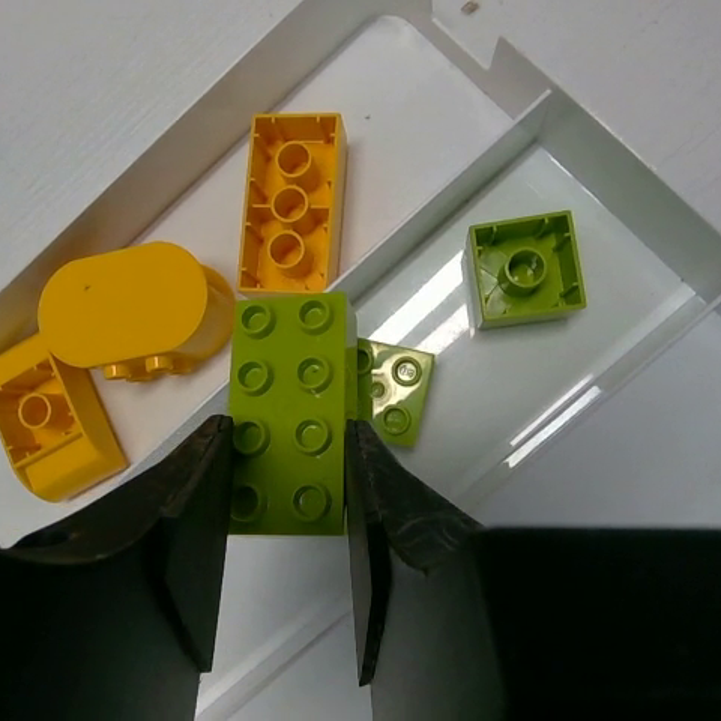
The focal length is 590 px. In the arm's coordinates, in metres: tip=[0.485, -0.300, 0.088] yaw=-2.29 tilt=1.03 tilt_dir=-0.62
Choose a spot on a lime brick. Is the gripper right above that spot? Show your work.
Lime brick: at (289, 374)
Where the gripper would land: (290, 432)
Gap right in the image ~ 0.000 m
Gap up in the image ~ 0.015 m
Image right, in the arm's axes = (cos(yaw), sin(yaw)) = (cos(-2.29), sin(-2.29)) = (-0.659, -0.752)
Image up, in the arm's axes = (-sin(yaw), cos(yaw)) = (0.752, -0.659)
Move = gap right * image right + gap up * image up = 0.000 * (-0.659, -0.752) + 0.015 * (0.752, -0.659) = (0.011, -0.010) m
Target = tip + move = (0.485, -0.300) + (0.011, -0.010) = (0.496, -0.310) m
Length of the move = sqrt(0.011**2 + (-0.010)**2) = 0.015 m
Lined up (within 0.02 m)? 0.015 < 0.02, so yes
